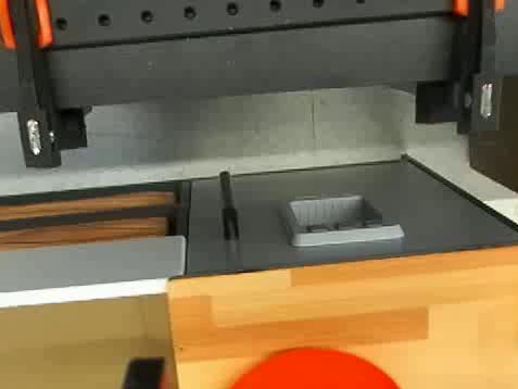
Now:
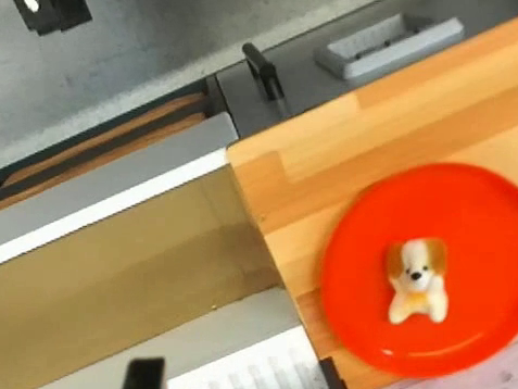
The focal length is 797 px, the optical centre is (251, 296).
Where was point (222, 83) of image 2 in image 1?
[193, 196]
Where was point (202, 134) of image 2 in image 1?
[155, 253]
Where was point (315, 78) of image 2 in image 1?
[270, 231]
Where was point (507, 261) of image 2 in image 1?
out of view
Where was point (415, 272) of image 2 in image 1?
out of view
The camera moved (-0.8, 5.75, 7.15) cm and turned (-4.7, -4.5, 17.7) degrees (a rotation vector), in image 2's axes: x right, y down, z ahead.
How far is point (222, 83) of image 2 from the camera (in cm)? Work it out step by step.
In image 1: (193, 196)
Lens distortion: small
Without the rotation = (193, 196) rotated by (4.7, 4.5, -17.7) degrees = (216, 143)
Disparity in y = 143 - 83 = 60 px
Pixels from centre = 143 - 296 = -153 px
Depth = (focal length × move down - pixels from centre × move ahead) / disparity = (797 × 5.75 - (-153) × 7.15) / 60 = (4582.75 - (-1093.95)) / 60 = 5676.7 / 60 = 94.6 cm
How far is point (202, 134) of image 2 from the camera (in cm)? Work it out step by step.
In image 1: (155, 253)
Lens distortion: small
Without the rotation = (155, 253) rotated by (4.7, 4.5, -17.7) degrees = (198, 210)
Disparity in y = 210 - 134 = 76 px
Pixels from centre = 210 - 296 = -86 px
Depth = (focal length × move down - pixels from centre × move ahead) / disparity = (797 × 5.75 - (-86) × 7.15) / 76 = (4582.75 - (-614.9)) / 76 = 5197.65 / 76 = 68.4 cm
